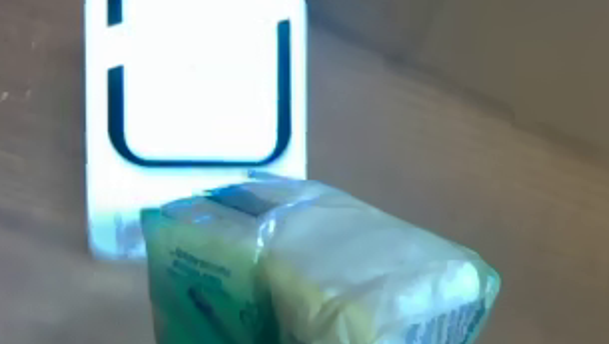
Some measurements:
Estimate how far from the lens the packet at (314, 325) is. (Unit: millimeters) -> The depth is 85mm.
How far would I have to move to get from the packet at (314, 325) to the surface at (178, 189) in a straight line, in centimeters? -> Roughly 18.7cm in a straight line.
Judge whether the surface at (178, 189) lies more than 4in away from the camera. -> yep
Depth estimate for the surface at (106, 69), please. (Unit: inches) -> Roughly 10.3in from the viewpoint.
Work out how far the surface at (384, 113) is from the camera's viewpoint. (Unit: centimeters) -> Looks like 37.8cm.
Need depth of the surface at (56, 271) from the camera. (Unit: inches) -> It's 12.0in away.
